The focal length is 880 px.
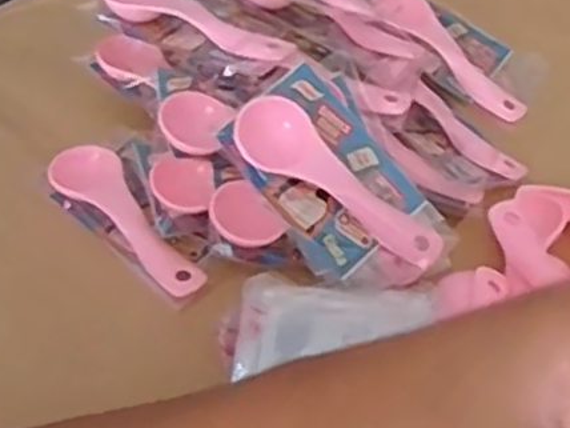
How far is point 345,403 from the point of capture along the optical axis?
0.269 metres

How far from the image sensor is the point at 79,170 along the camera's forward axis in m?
0.461

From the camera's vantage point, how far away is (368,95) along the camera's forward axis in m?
0.441

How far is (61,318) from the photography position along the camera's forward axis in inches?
15.86

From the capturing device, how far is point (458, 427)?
25.0 cm

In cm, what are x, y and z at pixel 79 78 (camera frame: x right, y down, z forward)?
(-11.5, -7.7, 50.0)

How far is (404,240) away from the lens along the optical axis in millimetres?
416

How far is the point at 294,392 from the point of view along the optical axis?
276 mm

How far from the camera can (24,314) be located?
40.1cm

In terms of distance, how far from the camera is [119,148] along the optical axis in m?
0.482

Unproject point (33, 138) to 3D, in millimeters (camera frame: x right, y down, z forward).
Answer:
(-135, -42, 484)

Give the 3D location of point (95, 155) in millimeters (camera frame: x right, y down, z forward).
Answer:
(-98, -31, 465)
